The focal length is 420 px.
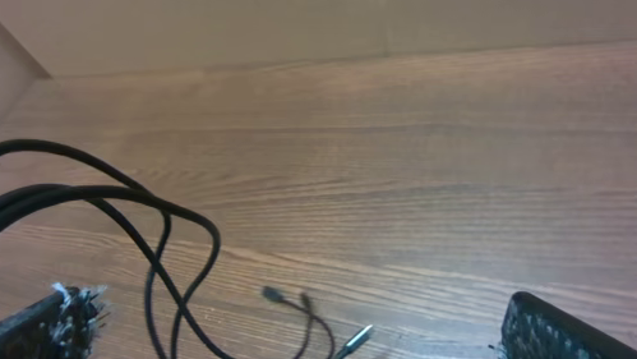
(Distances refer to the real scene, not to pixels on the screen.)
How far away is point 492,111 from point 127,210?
0.573m

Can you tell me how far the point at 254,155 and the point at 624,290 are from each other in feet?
1.603

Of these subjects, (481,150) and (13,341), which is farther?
(481,150)

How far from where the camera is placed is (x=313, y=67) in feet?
2.423

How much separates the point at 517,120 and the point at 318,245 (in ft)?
1.039

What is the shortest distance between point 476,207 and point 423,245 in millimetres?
82

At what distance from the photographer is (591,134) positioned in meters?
0.525

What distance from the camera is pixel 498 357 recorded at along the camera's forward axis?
0.416 m

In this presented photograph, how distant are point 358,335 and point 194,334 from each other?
0.660 ft

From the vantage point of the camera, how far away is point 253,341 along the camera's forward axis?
1.591ft

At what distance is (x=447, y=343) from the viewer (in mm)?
433

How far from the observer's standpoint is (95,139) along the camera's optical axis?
2.571 feet

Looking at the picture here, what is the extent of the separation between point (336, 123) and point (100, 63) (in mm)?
593

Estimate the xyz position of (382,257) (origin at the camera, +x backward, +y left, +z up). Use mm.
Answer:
(-504, -76, -93)

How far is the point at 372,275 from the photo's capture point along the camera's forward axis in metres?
0.494

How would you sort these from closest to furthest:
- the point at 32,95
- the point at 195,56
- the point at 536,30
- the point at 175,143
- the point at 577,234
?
the point at 577,234 → the point at 536,30 → the point at 175,143 → the point at 195,56 → the point at 32,95

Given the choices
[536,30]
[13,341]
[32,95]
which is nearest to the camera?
[13,341]

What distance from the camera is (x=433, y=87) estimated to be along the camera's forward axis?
636 millimetres

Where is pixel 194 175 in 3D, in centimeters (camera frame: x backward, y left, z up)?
(-66.0, 19.9, 0.6)

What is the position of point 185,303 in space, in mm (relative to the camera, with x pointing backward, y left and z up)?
(-532, 171, -159)

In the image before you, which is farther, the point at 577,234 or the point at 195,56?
the point at 195,56

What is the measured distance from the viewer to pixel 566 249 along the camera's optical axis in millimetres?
455
